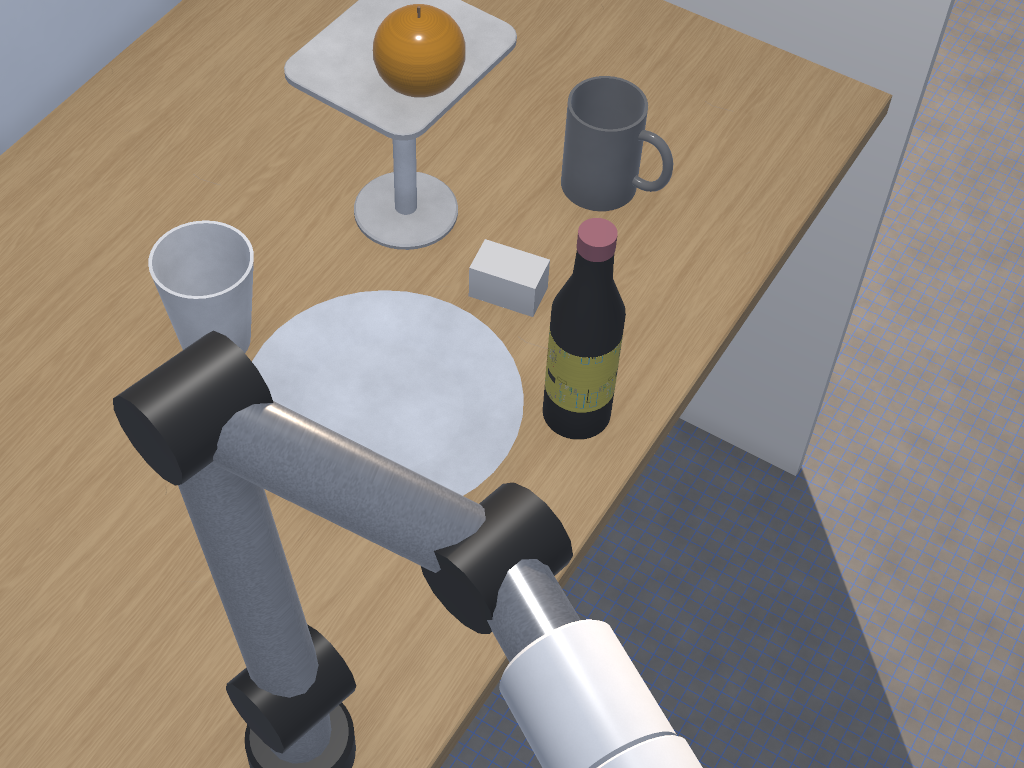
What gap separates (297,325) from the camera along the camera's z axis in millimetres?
1398

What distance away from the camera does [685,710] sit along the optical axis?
210.2cm

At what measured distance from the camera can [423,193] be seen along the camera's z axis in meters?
1.509

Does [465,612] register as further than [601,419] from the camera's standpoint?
No

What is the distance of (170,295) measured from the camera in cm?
129.4

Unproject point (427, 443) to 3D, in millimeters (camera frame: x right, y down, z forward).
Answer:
(-72, 51, 1338)

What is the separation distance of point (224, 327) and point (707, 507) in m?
1.124

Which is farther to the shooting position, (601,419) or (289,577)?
(601,419)

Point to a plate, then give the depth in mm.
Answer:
(401,382), 1376 mm

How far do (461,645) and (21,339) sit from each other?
496 millimetres

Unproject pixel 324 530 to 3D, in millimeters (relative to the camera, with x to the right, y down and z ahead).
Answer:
(-154, 120, 1287)

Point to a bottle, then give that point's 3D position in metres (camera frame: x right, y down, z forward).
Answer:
[585,338], at (0.058, -0.036, 1.240)

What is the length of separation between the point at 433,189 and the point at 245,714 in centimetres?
61.0

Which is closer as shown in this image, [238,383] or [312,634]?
[238,383]

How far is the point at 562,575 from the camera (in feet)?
4.172

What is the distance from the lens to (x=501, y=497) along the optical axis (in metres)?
0.905

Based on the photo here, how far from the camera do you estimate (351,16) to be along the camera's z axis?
4.485 feet

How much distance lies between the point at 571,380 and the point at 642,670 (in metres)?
0.944

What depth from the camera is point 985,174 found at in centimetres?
273.4
